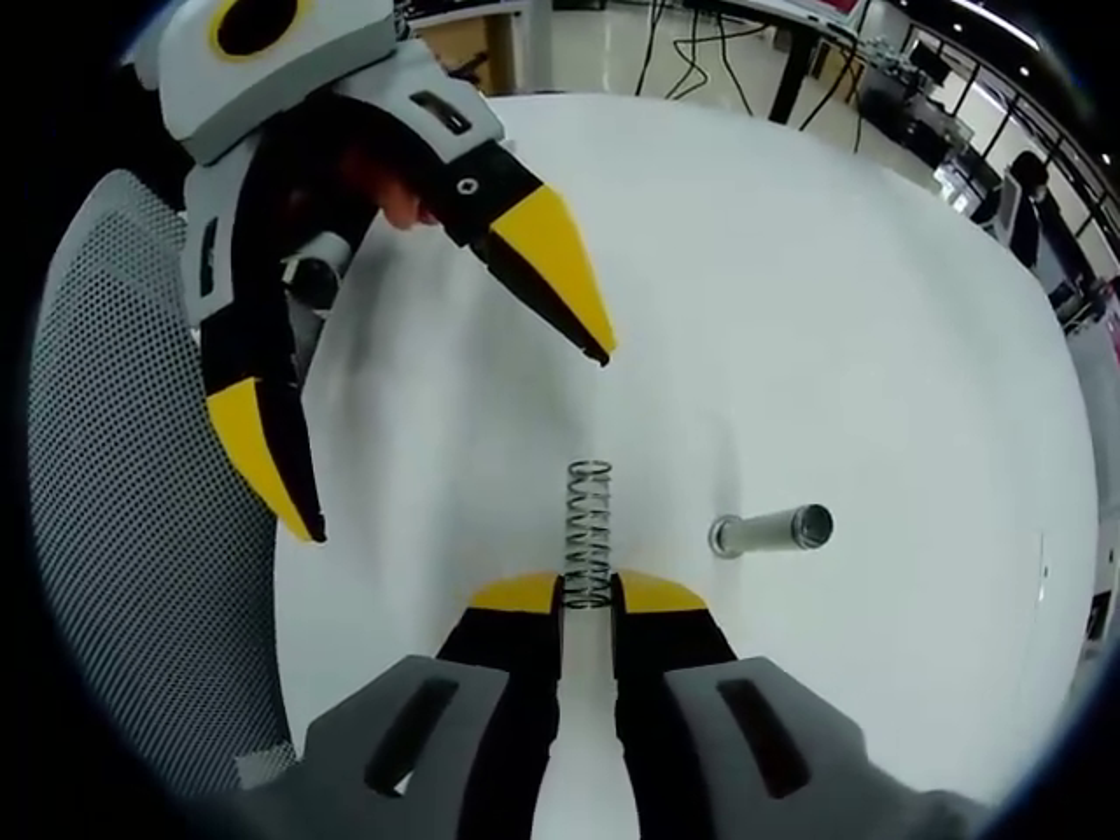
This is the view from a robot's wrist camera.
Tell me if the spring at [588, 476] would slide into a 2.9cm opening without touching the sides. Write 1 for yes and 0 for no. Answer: 1
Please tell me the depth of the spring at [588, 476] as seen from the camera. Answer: 0.13m from the camera.
